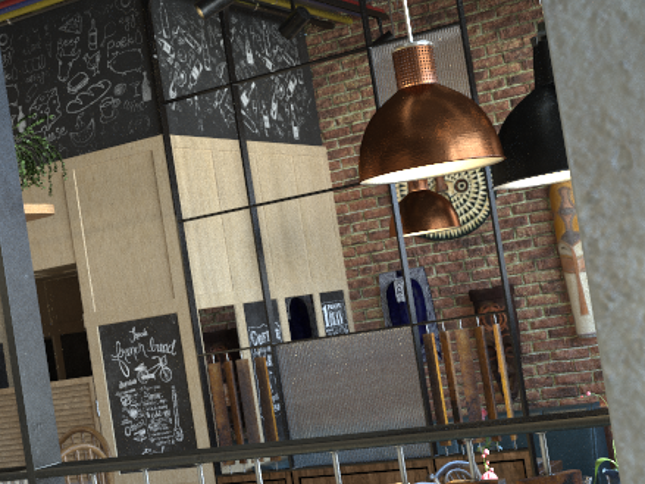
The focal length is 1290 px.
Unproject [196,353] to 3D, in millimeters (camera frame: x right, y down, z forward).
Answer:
(-620, 547, 6301)

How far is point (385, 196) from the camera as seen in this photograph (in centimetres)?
777

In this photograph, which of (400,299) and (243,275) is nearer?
(243,275)

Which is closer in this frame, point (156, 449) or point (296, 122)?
point (156, 449)

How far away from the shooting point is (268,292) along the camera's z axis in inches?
242

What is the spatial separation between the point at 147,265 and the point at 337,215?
1796 mm

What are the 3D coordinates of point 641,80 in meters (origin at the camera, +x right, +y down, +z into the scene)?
(0.24, -0.12, 1.01)

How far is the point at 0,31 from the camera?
269 inches

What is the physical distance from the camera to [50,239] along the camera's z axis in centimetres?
671

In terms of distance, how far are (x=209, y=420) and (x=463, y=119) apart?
3.48 meters

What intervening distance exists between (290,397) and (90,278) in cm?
128

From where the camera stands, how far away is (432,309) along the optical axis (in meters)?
7.61

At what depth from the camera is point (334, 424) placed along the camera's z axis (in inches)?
236

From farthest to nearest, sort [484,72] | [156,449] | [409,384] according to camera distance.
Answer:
[484,72] > [156,449] > [409,384]

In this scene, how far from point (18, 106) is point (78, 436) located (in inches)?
69.6

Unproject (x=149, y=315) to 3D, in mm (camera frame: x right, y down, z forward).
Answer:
(-869, 368, 6427)

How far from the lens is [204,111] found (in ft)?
22.3

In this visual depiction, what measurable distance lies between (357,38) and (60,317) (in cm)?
248

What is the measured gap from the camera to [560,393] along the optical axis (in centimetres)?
732

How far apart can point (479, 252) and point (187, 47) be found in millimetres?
2077

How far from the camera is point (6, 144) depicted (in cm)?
151

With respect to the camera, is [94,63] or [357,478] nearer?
[357,478]

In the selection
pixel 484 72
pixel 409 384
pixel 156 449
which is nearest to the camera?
pixel 409 384
